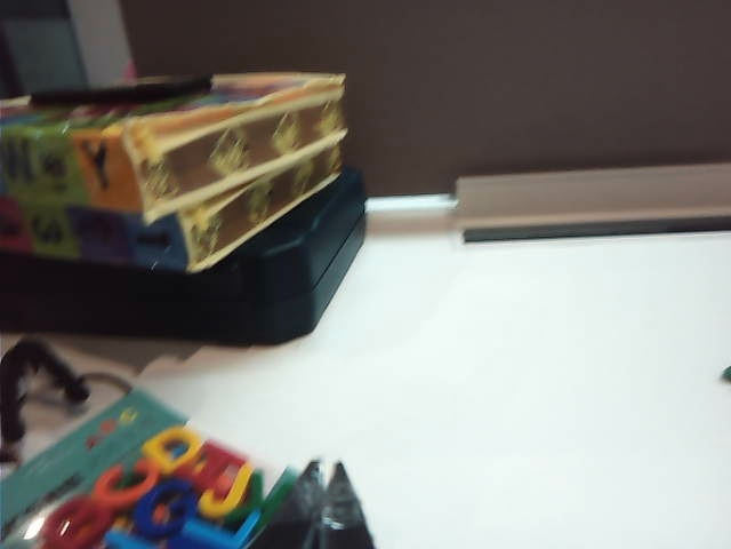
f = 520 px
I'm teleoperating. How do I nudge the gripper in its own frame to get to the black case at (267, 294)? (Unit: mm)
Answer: It's 82mm left, 141mm down and 302mm forward.
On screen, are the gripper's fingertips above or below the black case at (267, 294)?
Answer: In the image, the gripper's fingertips are below the black case at (267, 294).
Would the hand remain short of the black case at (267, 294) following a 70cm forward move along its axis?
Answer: nope
